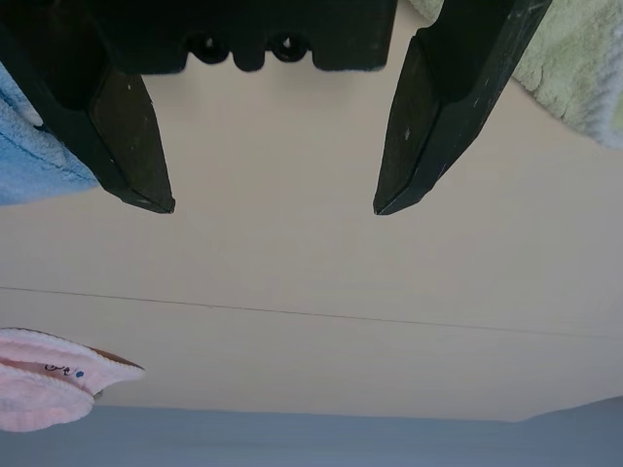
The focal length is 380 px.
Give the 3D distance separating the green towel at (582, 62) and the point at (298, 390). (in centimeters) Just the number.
67.7

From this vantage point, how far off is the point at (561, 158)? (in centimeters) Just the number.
21.8

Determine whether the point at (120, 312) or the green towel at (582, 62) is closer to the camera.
green towel at (582, 62)

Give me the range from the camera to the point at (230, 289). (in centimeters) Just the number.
36.1

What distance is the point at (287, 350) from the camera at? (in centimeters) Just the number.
51.3

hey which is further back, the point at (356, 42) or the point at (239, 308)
point at (239, 308)

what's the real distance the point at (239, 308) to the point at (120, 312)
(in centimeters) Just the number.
13.1

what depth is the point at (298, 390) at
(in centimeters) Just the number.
71.2

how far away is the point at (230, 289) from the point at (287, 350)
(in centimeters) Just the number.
19.1

